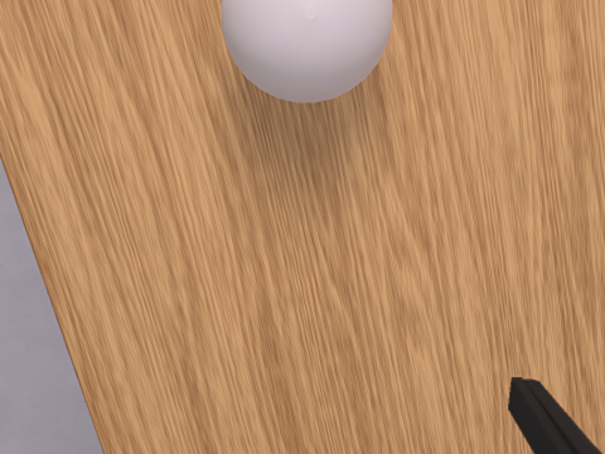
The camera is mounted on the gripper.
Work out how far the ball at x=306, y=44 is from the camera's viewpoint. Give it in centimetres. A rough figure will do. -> Looks like 23 centimetres.
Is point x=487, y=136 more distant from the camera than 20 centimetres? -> Yes.
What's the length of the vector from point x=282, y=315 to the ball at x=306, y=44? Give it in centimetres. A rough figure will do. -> That's roughly 15 centimetres.
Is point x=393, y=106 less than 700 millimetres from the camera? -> Yes.
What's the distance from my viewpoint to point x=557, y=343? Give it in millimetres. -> Its depth is about 341 millimetres.
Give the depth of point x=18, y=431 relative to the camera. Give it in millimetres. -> That's 1126 millimetres.
